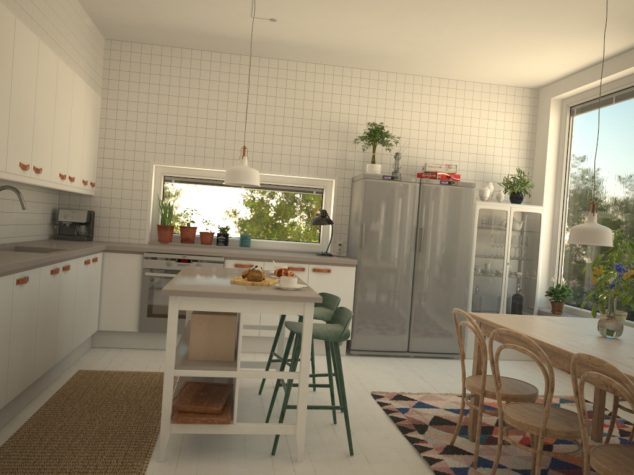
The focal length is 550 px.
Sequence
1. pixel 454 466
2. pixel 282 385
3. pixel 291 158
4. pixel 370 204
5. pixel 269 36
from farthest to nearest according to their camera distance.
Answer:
pixel 291 158, pixel 370 204, pixel 269 36, pixel 282 385, pixel 454 466

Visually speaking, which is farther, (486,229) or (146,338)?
(486,229)

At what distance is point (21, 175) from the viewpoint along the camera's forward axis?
347 cm

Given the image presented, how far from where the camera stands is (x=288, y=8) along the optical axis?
427 cm

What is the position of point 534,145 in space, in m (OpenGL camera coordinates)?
(2.40, 0.98, -6.05)

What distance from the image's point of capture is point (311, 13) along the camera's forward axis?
4.34 metres

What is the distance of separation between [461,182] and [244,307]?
10.8 feet

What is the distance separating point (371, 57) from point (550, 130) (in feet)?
6.86

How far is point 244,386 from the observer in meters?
4.08

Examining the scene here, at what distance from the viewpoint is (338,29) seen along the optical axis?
4.66 meters

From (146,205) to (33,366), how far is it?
242cm

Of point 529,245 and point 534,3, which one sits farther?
point 529,245

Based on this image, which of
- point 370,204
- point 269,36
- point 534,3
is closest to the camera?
point 534,3

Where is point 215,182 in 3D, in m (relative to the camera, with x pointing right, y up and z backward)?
(-1.06, 0.53, -5.70)

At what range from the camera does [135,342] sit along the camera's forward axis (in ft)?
16.3

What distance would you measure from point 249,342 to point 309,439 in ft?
6.78

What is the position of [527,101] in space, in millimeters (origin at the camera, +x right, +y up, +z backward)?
(2306, 1446, -6023)

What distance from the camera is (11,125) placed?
128 inches

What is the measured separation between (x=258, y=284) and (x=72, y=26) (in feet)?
9.11

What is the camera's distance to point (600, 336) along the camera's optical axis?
281 cm

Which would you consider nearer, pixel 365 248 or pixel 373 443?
pixel 373 443

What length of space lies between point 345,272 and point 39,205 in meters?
2.78

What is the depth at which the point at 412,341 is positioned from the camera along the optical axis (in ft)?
17.5
